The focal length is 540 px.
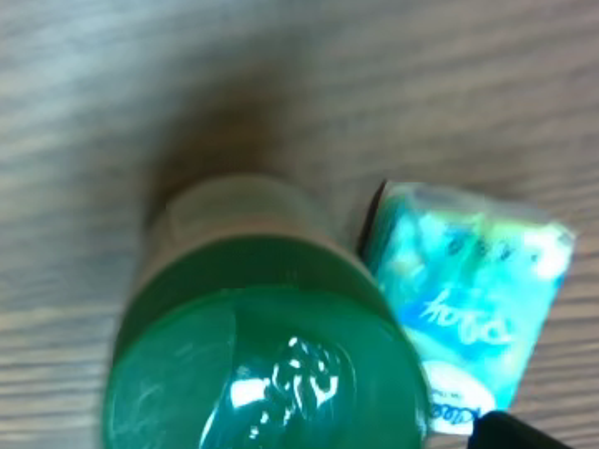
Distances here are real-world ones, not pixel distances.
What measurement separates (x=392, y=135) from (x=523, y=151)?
4.4 centimetres

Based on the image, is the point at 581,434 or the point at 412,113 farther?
the point at 581,434

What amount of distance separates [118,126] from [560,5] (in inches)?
5.41

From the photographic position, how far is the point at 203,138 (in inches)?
6.62

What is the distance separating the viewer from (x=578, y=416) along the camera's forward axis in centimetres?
22.7

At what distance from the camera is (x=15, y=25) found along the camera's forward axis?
148mm

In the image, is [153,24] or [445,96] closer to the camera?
[153,24]

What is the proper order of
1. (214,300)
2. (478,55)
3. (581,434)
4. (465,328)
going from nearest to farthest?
(214,300) < (465,328) < (478,55) < (581,434)

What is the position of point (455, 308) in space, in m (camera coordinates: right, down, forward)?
(0.041, 0.023, 0.153)

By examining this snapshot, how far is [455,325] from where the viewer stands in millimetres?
154

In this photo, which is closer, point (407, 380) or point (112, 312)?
point (407, 380)

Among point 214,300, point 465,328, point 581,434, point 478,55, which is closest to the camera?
point 214,300

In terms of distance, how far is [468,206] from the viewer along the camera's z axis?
0.157 meters

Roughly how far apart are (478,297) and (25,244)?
14.0 centimetres

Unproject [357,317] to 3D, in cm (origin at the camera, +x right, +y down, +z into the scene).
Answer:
(1.0, 1.6, 9.5)

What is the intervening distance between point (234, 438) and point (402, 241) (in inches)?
3.11

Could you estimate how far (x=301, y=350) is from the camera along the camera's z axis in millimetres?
92

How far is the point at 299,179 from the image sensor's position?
17.8cm

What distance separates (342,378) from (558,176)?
0.430ft

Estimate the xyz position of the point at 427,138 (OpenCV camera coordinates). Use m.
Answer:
(0.040, -0.027, 0.181)

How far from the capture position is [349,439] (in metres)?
0.097

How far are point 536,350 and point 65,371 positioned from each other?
0.175 m

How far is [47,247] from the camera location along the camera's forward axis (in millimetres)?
171
